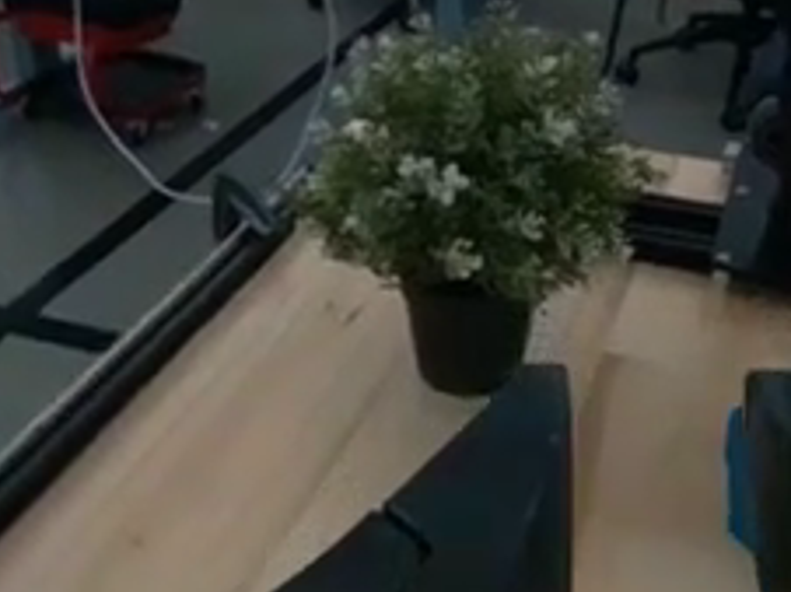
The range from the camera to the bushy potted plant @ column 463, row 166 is 22.6 in.
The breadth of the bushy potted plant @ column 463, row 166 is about 6.3 in.
